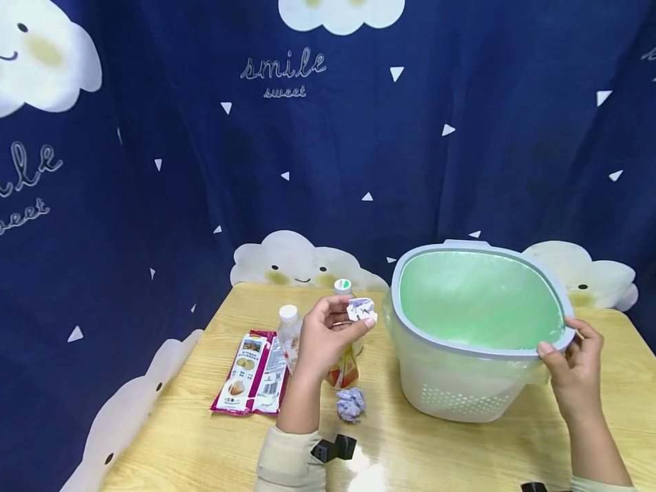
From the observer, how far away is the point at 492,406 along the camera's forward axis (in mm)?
520

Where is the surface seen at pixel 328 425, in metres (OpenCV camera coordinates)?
(0.000, 0.367, 0.602)

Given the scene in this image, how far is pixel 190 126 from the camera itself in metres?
0.650

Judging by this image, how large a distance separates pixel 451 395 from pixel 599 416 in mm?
190

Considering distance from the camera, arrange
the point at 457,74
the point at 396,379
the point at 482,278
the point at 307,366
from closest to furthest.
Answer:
the point at 307,366 → the point at 457,74 → the point at 482,278 → the point at 396,379

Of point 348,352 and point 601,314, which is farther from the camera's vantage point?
point 601,314

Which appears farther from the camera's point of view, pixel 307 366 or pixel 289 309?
pixel 289 309

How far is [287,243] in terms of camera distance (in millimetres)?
818

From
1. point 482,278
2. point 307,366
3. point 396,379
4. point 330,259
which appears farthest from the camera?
point 330,259

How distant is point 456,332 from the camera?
615mm

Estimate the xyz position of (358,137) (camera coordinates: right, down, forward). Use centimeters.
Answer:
(5.6, -22.1, 59.9)

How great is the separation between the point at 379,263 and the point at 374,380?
0.295 m

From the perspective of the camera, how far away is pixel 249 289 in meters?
0.925

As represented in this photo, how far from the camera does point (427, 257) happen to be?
0.585 meters

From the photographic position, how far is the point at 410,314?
2.055 feet

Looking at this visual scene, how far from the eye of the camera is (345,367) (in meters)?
0.614

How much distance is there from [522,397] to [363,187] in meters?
0.536

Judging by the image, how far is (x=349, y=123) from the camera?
1.924 ft

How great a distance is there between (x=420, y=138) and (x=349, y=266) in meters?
0.383

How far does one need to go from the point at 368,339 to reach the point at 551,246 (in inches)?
18.15

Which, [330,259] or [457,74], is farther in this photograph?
[330,259]

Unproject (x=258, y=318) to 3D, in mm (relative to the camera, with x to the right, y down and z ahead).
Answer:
(-175, 203, 825)

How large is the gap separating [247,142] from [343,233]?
0.295 meters
